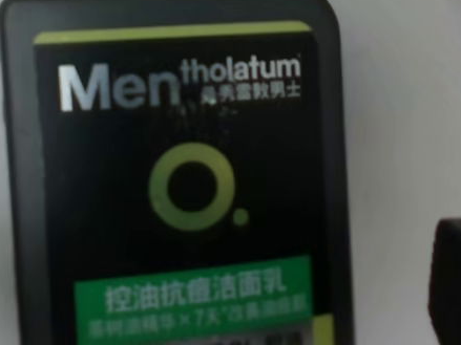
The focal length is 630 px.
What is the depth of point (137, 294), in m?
0.111
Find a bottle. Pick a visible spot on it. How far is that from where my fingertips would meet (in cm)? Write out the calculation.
Where the fingertips would meet: pixel (188, 259), depth: about 12.0 cm
Bottle: pixel (173, 111), depth: about 11.0 cm
Ahead = object depth - fingertip depth = 11.0 - 12.0 = -1.0 cm
Right of the fingertips: about -0.3 cm
Down from the fingertips: about -2.8 cm
Distance = sqrt(ahead^2 + right^2 + down^2) = sqrt((-1.0)^2 + (-0.3)^2 + (-2.8)^2) = 3.0 cm
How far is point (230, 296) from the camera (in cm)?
11.4
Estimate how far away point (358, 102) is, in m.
0.151
